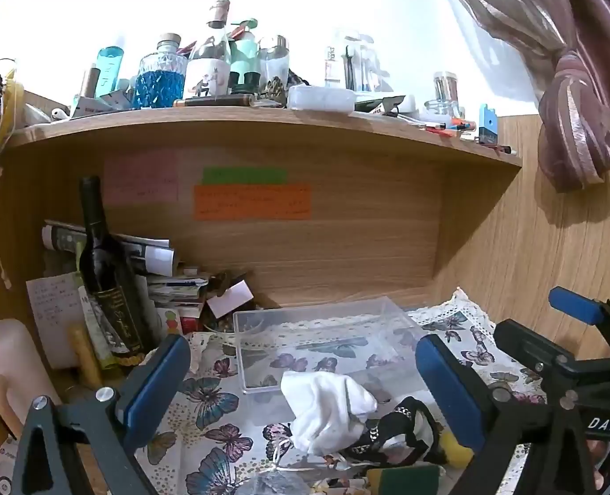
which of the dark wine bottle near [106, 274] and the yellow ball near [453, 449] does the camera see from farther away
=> the dark wine bottle
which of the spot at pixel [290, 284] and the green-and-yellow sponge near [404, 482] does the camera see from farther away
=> the spot at pixel [290, 284]
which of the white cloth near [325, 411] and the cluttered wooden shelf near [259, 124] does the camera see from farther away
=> the cluttered wooden shelf
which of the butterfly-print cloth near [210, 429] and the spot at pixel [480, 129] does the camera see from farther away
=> the spot at pixel [480, 129]
